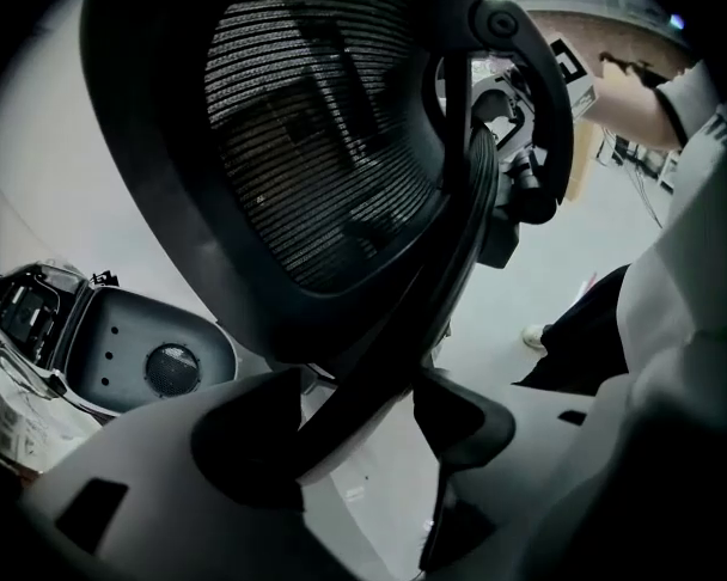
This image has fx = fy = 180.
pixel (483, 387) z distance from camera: 31.8 inches
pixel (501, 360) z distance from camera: 32.7 inches
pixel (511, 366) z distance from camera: 31.9 inches
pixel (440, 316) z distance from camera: 4.1 inches
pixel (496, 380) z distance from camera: 31.7 inches
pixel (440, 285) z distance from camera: 4.2 inches
